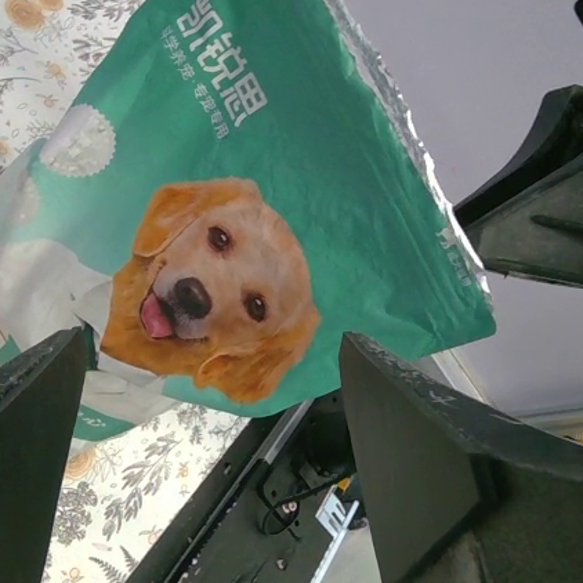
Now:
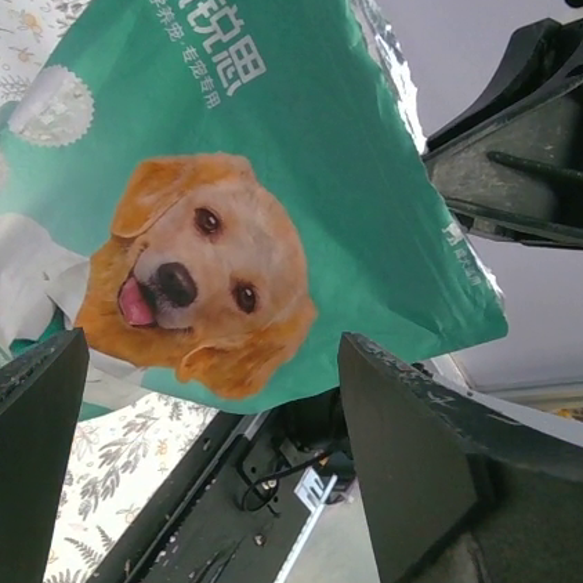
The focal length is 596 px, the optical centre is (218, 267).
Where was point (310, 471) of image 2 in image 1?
[331, 496]
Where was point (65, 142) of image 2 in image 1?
[90, 173]
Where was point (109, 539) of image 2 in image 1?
[133, 559]
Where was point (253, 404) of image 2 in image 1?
[265, 406]
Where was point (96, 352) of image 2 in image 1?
[120, 363]
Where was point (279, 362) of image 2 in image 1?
[288, 366]
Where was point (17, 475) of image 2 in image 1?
on the gripper
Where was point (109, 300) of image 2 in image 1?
[132, 315]
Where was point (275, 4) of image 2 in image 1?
[273, 44]
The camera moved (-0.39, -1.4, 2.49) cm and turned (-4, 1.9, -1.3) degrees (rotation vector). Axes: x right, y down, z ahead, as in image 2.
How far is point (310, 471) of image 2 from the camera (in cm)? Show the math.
Match in image 1: (331, 496)
Lens distortion: small
With the camera's turn undone = (331, 496) rotated by (4, -1.9, 1.3) degrees = (304, 451)
Shift in y = 451 - 471 = -20 px
Pixels from centre = 451 - 267 = 184 px
Depth = (focal length × move down - pixels from centre × move ahead) / shift = (596 × (-1.4) - 184 × 2.49) / (-20) = (-834.4 - 458.16) / (-20) = -1292.56 / (-20) = 64.6 cm
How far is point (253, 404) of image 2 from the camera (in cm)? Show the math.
Match in image 1: (265, 406)
Lens distortion: small
With the camera's turn undone = (265, 406) rotated by (4, -1.9, 1.3) degrees = (242, 363)
Shift in y = 363 - 404 = -41 px
Pixels from centre = 363 - 267 = 96 px
Depth = (focal length × move down - pixels from centre × move ahead) / shift = (596 × (-1.4) - 96 × 2.49) / (-41) = (-834.4 - 239.04) / (-41) = -1073.44 / (-41) = 26.2 cm
